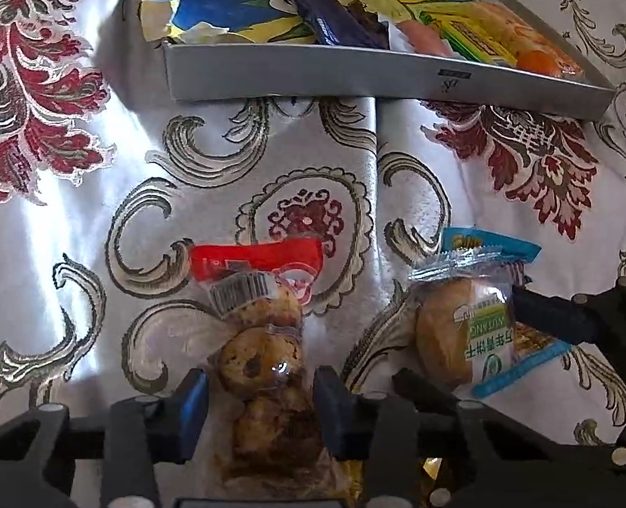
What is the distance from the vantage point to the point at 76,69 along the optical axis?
191 millimetres

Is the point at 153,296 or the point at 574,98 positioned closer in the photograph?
the point at 153,296

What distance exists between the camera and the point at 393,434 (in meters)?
0.084

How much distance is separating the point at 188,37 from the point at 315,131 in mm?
88

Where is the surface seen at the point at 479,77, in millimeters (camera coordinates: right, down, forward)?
(106, -110, 247)

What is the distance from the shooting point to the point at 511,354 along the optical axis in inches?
7.41

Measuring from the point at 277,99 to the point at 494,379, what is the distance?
195 millimetres

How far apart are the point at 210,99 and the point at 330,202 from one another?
0.299 ft

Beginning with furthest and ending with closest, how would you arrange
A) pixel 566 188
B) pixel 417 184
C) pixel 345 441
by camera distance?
pixel 566 188 > pixel 417 184 > pixel 345 441

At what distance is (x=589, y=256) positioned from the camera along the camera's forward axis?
0.252 meters

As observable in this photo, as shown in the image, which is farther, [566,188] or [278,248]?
[566,188]

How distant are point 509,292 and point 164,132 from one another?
0.648 ft

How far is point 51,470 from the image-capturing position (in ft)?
0.211

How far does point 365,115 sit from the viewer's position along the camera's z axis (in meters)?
0.244

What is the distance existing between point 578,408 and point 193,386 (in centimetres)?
19.9

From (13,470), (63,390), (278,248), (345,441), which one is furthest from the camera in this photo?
(278,248)

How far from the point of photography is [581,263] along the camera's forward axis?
24.9 centimetres

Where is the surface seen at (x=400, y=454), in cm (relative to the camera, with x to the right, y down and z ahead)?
(1.7, 3.7, 7.5)

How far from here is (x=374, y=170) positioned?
0.715 feet

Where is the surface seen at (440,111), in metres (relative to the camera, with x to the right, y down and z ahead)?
(0.083, -0.091, 0.262)

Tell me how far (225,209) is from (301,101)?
8.6 cm

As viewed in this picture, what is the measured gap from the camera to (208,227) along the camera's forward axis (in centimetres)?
20.4

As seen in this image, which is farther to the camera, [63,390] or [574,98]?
[574,98]
